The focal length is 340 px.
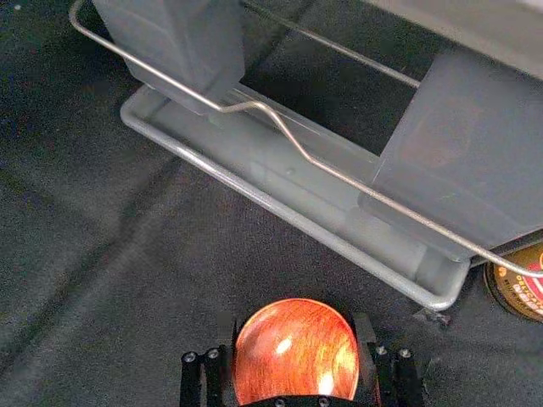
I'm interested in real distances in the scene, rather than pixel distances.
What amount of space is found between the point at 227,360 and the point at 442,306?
0.380ft

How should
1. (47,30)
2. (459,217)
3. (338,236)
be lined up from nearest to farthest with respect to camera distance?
(459,217), (338,236), (47,30)

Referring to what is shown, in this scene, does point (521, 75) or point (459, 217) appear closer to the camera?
point (521, 75)

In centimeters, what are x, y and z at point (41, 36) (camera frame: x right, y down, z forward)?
(-18.8, -13.7, 27.1)

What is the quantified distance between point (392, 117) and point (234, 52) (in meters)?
0.13

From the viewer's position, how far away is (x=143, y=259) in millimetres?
204

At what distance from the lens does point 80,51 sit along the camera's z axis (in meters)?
0.27

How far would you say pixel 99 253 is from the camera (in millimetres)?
204

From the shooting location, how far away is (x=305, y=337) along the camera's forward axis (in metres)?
0.17

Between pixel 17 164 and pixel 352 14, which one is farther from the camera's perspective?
pixel 352 14

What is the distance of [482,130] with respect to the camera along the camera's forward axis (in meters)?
0.09

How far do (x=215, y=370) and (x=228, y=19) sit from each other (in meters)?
0.15

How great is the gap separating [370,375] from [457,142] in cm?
9.4

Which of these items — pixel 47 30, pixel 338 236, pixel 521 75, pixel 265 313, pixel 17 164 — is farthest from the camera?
pixel 47 30

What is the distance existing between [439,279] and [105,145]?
231mm

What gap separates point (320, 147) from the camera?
0.728ft

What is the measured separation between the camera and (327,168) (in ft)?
0.44

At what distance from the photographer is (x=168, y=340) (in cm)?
18.7

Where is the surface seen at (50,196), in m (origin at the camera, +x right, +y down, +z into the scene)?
(-0.145, -0.005, 0.218)

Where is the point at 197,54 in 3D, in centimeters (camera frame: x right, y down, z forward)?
(-3.3, -6.8, 15.1)

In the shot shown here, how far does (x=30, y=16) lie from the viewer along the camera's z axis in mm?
280

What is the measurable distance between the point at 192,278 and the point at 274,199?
0.224 ft

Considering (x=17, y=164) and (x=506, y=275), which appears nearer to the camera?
(x=506, y=275)
